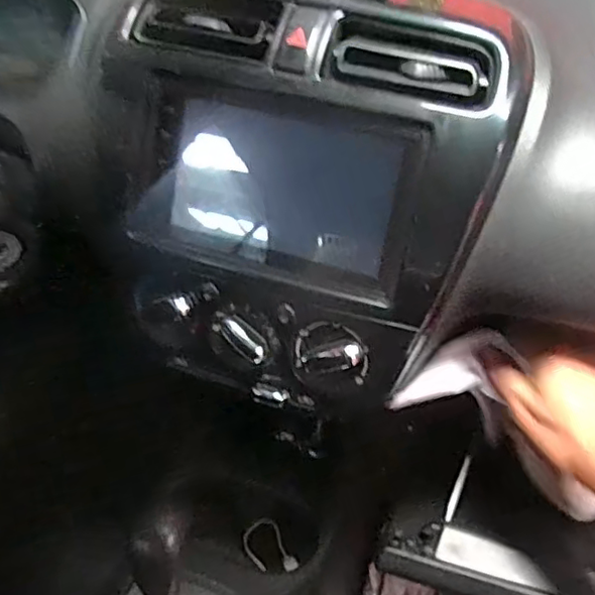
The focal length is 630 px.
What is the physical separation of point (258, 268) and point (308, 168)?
0.076 metres

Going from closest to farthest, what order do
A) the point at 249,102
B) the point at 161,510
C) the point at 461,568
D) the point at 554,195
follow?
the point at 554,195
the point at 249,102
the point at 461,568
the point at 161,510

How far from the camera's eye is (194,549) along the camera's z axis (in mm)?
638

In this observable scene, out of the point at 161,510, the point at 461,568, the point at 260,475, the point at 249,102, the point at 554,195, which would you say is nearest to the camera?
the point at 554,195

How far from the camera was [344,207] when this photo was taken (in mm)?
406

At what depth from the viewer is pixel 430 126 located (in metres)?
0.374

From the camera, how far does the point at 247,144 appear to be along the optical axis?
42.1 centimetres

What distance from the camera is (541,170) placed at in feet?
1.232

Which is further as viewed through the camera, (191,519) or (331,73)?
(191,519)

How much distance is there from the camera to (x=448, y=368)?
469mm

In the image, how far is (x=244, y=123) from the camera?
1.373ft

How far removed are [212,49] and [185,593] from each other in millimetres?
461

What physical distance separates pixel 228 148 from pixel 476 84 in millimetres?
166

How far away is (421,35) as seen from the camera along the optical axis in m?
0.383

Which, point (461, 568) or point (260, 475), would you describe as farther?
point (260, 475)

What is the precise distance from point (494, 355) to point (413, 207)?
15.6 centimetres

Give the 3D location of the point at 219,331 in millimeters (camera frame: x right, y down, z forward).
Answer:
(-54, 24, 455)

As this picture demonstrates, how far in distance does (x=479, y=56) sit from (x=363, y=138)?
8.5 centimetres

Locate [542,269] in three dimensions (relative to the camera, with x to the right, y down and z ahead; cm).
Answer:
(15.4, -1.8, 38.5)

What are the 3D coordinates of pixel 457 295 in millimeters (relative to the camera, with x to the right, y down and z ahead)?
(104, -1, 402)

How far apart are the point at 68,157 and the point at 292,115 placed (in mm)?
256

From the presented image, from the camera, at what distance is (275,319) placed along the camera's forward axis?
1.432 ft
